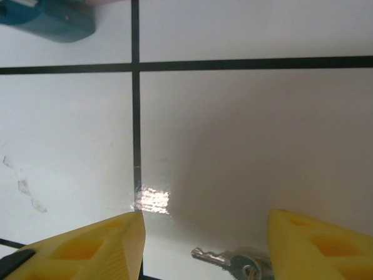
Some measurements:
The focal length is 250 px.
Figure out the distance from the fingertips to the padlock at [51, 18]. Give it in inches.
3.8 inches.
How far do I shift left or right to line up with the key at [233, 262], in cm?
1.2 centimeters to the right.
